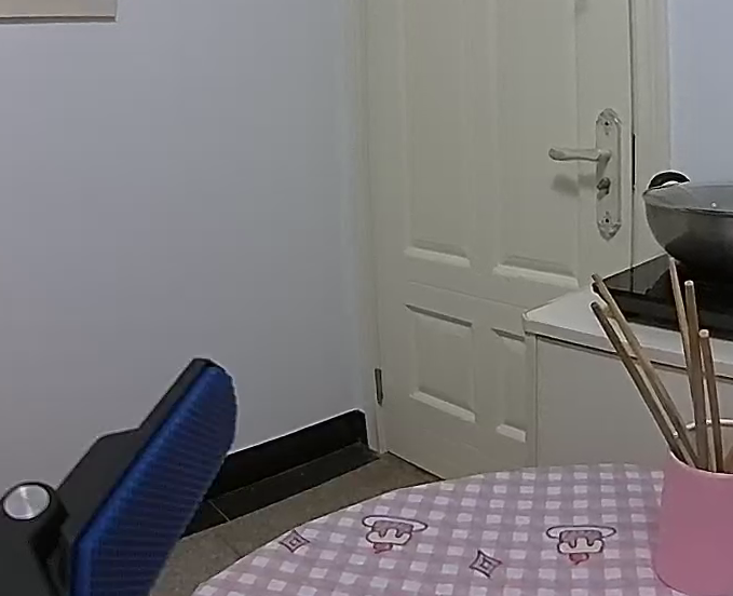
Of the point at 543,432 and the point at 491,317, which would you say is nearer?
the point at 543,432

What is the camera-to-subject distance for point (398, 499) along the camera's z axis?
1.910 ft

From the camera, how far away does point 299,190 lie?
1.822 m

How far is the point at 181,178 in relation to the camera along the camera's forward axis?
1.623 m

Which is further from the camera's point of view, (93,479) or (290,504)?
(290,504)

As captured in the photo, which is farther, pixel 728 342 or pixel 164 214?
pixel 164 214

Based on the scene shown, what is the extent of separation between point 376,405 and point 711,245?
142.0 cm

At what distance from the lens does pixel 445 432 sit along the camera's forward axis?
5.947 feet

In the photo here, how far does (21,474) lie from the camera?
4.891ft

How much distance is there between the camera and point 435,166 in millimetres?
1619

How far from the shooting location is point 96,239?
1.522 metres

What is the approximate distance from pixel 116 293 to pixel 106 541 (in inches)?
63.23

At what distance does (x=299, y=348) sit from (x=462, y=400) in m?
0.493

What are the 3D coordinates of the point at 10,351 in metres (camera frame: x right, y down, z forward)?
(-0.856, 0.163, 1.439)

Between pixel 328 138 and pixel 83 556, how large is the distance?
183.4cm

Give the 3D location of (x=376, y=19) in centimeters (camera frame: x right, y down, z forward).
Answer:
(1.0, -73.7, 168.3)

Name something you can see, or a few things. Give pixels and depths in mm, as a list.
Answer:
- pink cup [715,522]: 377 mm
- round table [453,595]: 448 mm

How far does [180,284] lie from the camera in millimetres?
1677
